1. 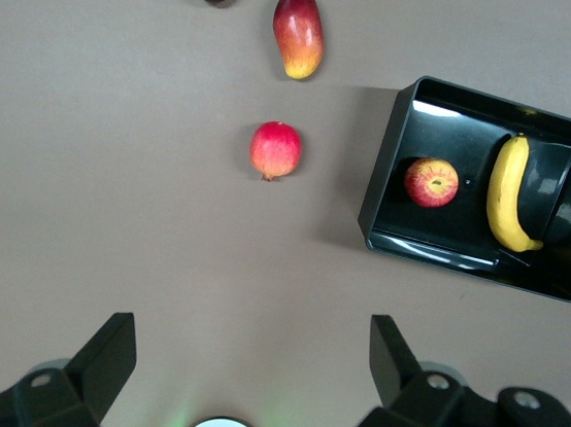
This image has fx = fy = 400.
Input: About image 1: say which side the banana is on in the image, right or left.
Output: Right.
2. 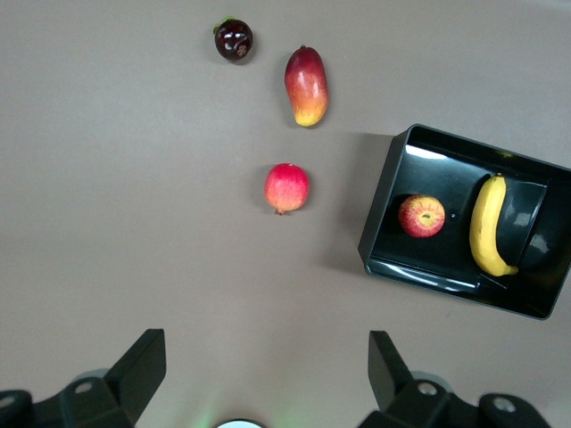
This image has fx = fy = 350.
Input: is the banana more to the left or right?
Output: Right.
